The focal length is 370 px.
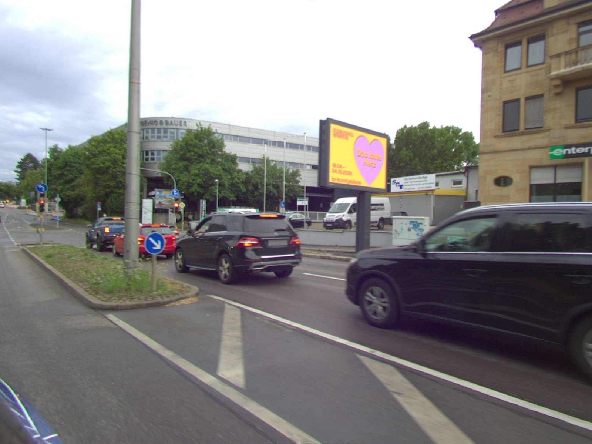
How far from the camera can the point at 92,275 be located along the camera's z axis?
356 inches

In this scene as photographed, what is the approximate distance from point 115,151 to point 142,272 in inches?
2205

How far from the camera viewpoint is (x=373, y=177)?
18033mm

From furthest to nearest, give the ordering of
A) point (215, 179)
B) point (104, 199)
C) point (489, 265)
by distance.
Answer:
point (104, 199), point (215, 179), point (489, 265)

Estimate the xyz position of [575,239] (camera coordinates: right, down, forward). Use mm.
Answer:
(2942, 183, 3746)

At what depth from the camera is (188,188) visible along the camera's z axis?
180 ft

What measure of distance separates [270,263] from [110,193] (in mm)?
58755

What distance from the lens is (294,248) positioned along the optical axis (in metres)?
9.31

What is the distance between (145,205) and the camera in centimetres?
5835

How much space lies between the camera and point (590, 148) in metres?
16.3

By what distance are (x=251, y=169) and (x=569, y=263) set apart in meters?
65.2

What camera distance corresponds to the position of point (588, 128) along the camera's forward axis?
56.2 ft

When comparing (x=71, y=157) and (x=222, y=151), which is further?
(x=71, y=157)

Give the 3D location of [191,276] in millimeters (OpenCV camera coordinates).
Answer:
(-2742, 1399, 9905)

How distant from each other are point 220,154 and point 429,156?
34.8 meters

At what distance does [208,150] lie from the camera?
57.1 m

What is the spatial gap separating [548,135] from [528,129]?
38.2 inches

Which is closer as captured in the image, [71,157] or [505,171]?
[505,171]

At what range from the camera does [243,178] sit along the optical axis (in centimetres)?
5765

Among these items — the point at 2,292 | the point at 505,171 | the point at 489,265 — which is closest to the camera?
the point at 489,265

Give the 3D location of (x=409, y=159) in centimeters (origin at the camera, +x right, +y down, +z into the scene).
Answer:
(2008, -1076, 6447)

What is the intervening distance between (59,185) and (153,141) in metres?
26.8

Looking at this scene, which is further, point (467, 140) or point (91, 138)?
point (467, 140)
